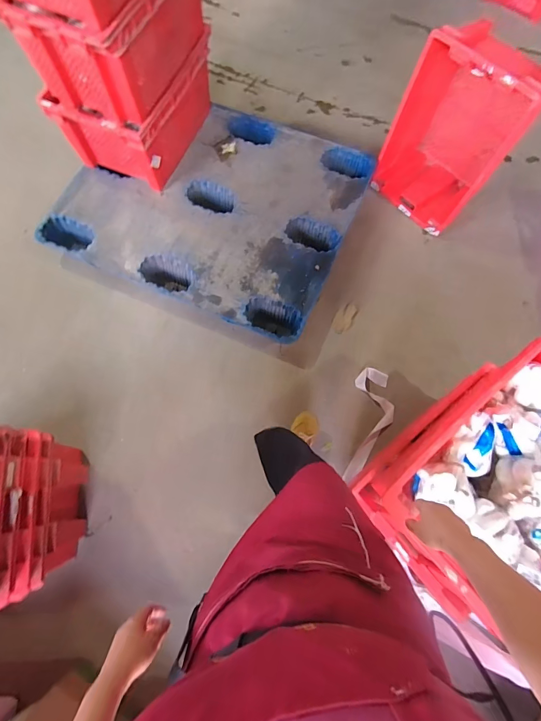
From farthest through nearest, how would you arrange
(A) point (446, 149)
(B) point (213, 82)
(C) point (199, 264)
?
(B) point (213, 82), (A) point (446, 149), (C) point (199, 264)

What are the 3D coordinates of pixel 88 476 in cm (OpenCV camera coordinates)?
(-69.0, 44.0, 137.2)

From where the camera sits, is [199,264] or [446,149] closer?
[199,264]

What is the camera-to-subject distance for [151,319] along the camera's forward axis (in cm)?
156.7

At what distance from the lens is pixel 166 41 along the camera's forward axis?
121.4 centimetres

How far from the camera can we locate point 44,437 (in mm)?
1057

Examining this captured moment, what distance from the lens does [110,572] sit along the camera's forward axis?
4.144ft

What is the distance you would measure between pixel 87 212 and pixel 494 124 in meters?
1.758

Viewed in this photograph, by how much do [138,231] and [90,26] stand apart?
66.0 centimetres

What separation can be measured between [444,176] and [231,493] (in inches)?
68.48

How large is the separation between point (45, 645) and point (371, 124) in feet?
8.686

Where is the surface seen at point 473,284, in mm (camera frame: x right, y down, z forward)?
(953, -356, 1702)

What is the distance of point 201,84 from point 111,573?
1.928 m

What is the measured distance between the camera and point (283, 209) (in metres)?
1.580

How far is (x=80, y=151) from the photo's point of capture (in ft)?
5.090

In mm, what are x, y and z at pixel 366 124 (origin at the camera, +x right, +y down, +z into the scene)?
(487, -1195, 1835)

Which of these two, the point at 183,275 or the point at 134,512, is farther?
the point at 183,275

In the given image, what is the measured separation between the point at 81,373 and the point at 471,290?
1.785 m

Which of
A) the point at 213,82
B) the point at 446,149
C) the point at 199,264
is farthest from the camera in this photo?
the point at 213,82

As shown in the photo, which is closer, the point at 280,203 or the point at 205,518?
the point at 205,518

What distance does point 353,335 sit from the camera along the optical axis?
1539 mm

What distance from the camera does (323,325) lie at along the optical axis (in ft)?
5.107

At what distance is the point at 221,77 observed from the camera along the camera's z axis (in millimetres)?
1975
